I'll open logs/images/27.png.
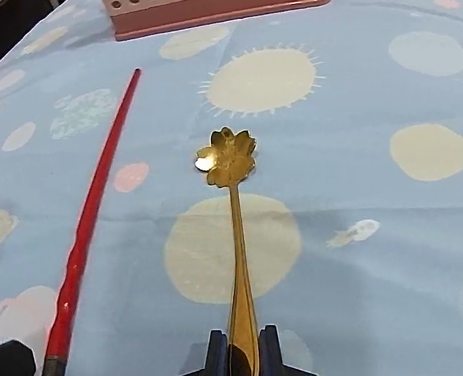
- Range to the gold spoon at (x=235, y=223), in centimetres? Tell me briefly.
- Close to 16.0 cm.
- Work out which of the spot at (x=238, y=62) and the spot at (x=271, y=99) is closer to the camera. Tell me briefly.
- The spot at (x=271, y=99) sits closer.
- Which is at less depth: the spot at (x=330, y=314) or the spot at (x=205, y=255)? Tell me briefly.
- That's the spot at (x=330, y=314).
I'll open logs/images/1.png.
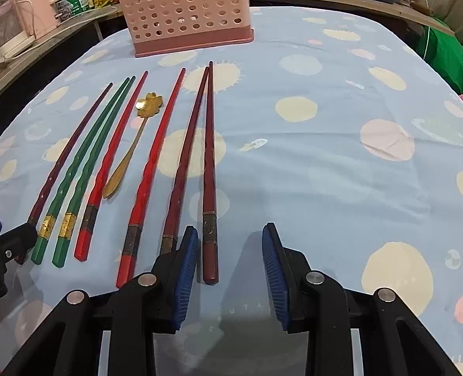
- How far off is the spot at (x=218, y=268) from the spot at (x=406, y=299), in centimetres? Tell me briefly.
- Estimated: 10.4 cm.
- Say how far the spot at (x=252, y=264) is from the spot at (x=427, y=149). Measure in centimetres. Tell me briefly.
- About 16.4 cm.
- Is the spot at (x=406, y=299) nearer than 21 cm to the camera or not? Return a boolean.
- true
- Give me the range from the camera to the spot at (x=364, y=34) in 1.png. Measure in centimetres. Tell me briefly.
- Somewhere near 30.6 cm.
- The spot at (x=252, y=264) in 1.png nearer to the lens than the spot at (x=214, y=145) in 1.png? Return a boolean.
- true
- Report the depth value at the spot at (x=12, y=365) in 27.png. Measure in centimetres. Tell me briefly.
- Estimated at 11.3 cm.
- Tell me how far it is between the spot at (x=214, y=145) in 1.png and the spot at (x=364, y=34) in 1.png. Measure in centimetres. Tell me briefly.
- Straight line: 35.5 cm.
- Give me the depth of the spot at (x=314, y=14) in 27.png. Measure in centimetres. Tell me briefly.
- Looks like 26.5 cm.
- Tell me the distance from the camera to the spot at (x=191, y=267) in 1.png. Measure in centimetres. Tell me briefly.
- It's roughly 10.2 cm from the lens.
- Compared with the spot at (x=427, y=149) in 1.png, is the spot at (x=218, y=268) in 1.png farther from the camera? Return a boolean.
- false
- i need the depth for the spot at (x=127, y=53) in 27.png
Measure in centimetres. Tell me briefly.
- That's 30.0 cm.
